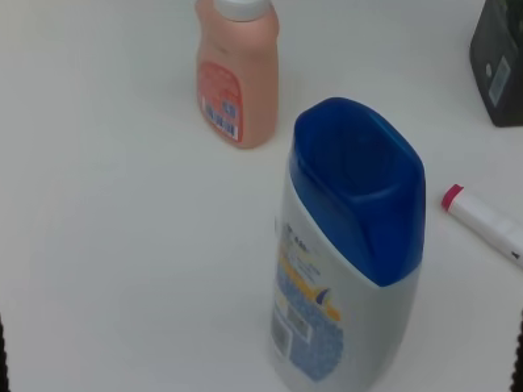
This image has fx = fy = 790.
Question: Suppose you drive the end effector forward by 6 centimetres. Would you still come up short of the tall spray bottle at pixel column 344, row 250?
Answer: Yes.

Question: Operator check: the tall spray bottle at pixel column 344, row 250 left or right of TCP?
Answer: right

